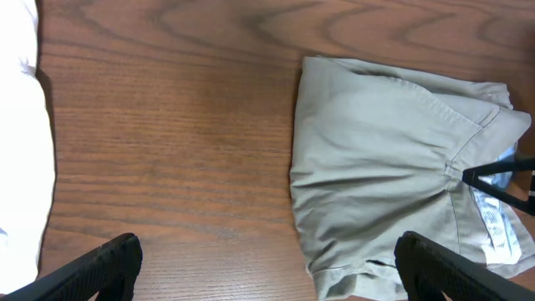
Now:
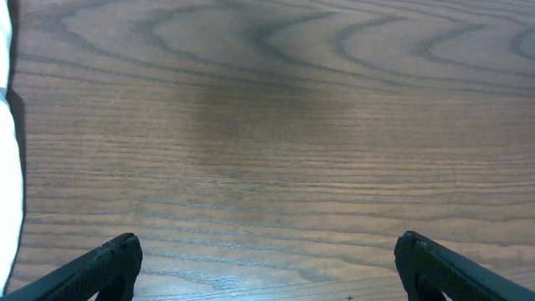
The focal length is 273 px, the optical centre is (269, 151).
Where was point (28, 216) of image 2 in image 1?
[59, 176]
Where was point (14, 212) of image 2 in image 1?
[48, 173]
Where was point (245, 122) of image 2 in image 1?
[243, 98]
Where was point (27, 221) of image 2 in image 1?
[58, 181]
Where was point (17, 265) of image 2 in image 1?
[52, 217]
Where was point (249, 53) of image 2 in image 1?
[246, 37]
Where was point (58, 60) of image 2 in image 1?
[78, 44]
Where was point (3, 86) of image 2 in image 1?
[33, 65]
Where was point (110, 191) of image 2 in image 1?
[128, 156]
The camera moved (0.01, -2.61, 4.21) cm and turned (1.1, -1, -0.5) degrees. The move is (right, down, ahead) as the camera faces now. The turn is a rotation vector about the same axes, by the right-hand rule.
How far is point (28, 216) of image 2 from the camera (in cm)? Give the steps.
Same point in image 1: (59, 176)
Lens distortion: small
Corrected for the turn = (59, 176) rotated by (-1.1, 1, 0.5) degrees = (66, 179)
Disparity in x = 66 - 28 = 38 px
Pixels from centre = 66 - 269 = -203 px
Depth = (focal length · move right - pixels from centre · move ahead) / disparity = (273 · 0.01 - (-203) · 4.21) / 38 = (2.73 - (-854.63)) / 38 = 857.36 / 38 = 22.6 cm
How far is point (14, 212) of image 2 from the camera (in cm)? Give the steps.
Same point in image 1: (48, 173)
Lens distortion: small
Corrected for the turn = (48, 173) rotated by (-1.1, 1, 0.5) degrees = (55, 176)
Disparity in x = 55 - 14 = 41 px
Pixels from centre = 55 - 269 = -214 px
Depth = (focal length · move right - pixels from centre · move ahead) / disparity = (273 · 0.01 - (-214) · 4.21) / 41 = (2.73 - (-900.94)) / 41 = 903.67 / 41 = 22.0 cm
